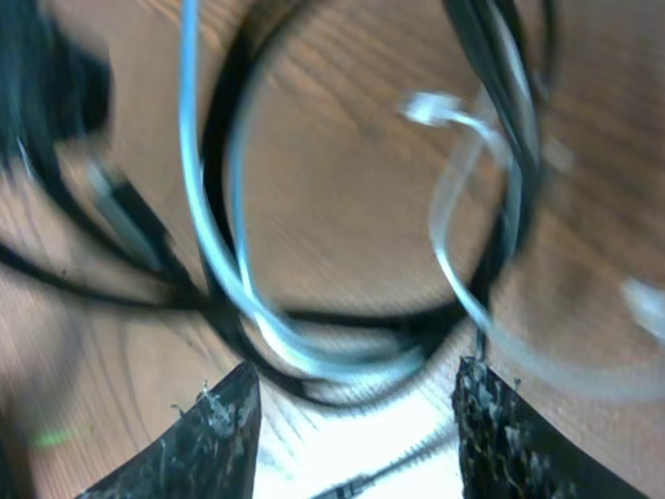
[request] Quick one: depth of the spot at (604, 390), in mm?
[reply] It's roughly 192 mm from the lens.
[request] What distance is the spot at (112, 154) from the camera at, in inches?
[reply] Approximately 16.9 in.
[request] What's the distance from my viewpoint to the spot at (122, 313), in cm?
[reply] That's 36.6 cm.
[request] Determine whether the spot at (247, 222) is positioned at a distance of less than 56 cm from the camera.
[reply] Yes.
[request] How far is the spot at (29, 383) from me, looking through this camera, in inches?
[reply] Roughly 16.0 in from the viewpoint.
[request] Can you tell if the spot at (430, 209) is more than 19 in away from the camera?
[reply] No.
